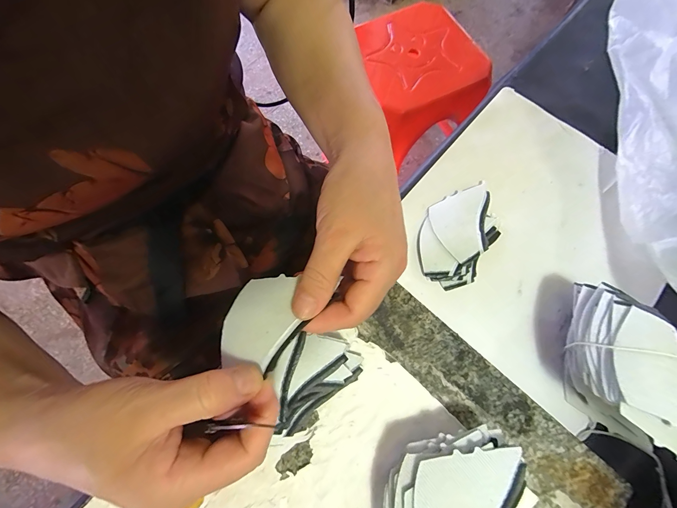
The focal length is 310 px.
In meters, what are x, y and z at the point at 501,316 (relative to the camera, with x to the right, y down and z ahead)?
(0.163, 0.062, 0.308)

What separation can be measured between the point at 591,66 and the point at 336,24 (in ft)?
1.219

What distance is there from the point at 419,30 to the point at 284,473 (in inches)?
36.20

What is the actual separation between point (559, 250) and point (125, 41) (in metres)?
0.400

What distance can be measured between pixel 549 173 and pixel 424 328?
246 mm

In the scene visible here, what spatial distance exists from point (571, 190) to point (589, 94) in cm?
14.2

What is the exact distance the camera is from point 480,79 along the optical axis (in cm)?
70.8

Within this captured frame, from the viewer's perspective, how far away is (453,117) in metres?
0.751

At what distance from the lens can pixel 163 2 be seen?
0.531 ft

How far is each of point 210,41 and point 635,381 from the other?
0.356 m

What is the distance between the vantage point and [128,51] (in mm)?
168

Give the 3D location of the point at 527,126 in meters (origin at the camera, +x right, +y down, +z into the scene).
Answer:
(0.232, -0.157, 0.378)

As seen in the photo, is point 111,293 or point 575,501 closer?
point 575,501

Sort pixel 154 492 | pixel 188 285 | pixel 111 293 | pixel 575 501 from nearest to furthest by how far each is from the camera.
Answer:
pixel 154 492 < pixel 575 501 < pixel 111 293 < pixel 188 285

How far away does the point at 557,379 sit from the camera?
11.28 inches

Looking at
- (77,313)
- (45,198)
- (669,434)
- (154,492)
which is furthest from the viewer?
(77,313)

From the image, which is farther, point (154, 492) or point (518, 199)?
point (518, 199)

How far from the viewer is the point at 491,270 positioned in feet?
1.050

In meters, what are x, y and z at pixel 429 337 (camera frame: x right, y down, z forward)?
(0.080, 0.074, 0.272)

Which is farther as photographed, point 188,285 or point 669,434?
point 188,285

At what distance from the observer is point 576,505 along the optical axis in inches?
9.05

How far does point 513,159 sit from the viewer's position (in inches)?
14.47

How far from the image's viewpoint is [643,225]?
11.57 inches
